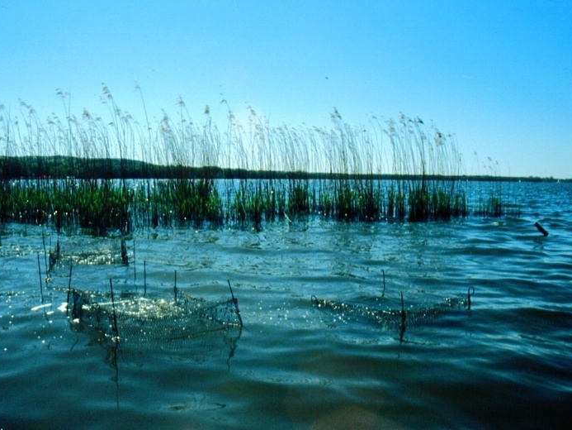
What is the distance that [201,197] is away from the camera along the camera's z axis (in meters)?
10.1

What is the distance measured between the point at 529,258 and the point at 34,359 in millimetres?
6593

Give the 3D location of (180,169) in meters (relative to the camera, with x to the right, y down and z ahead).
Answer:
(-2.31, -0.98, 10.20)

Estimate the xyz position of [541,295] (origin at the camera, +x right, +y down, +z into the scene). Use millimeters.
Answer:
(2629, 827, 4856)

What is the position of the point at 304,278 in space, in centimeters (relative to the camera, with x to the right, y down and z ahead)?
(22, 72, 535)

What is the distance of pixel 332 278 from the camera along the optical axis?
5360mm

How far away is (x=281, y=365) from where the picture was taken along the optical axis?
294 centimetres

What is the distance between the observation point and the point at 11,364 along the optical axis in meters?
2.85

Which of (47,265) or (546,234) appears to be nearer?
(47,265)

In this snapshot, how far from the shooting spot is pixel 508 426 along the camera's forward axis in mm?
2353

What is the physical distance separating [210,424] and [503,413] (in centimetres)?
152

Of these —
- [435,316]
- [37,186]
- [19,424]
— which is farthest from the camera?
[37,186]

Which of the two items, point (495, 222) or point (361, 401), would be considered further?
point (495, 222)

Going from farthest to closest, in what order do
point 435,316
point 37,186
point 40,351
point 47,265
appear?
point 37,186
point 47,265
point 435,316
point 40,351

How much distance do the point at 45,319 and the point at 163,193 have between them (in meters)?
6.67

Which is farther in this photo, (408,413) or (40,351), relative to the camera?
(40,351)

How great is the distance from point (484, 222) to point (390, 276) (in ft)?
21.5

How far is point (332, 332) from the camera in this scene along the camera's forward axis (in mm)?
3541

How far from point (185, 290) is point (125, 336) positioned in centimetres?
156

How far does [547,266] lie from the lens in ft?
21.0

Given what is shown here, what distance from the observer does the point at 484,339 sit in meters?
3.50

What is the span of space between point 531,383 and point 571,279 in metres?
3.38

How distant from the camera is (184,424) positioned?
2274 millimetres
